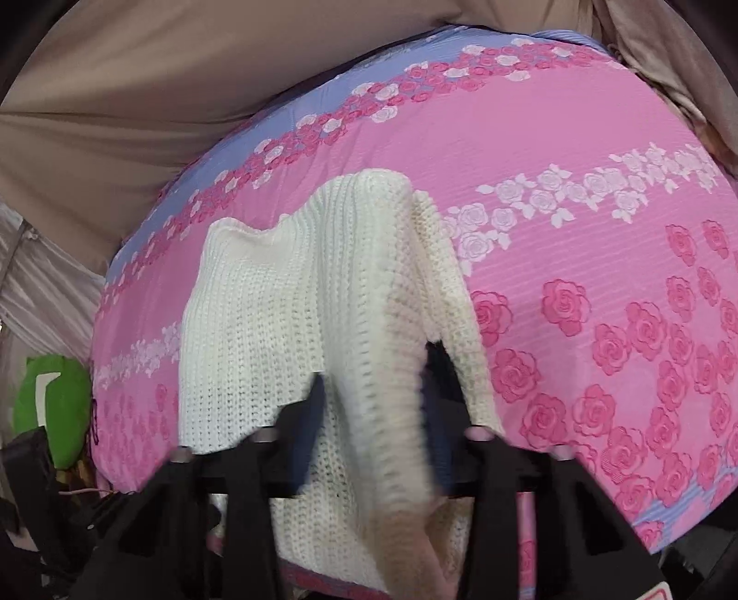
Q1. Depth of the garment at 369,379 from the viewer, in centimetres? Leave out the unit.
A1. 10.7

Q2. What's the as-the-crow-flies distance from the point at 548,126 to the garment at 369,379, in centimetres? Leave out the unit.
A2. 28.9

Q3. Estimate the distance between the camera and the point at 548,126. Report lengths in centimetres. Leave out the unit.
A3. 19.8

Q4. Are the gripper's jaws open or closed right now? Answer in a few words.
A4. They are open.

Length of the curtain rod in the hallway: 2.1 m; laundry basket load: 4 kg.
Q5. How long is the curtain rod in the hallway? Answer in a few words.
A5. 2.1 m

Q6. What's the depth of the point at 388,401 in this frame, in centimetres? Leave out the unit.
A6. 10.3

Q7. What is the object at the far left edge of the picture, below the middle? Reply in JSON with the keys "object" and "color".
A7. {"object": "rounded item with a white mark on it", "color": "green"}

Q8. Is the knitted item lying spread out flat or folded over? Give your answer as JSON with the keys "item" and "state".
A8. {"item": "knitted item", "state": "folded over"}

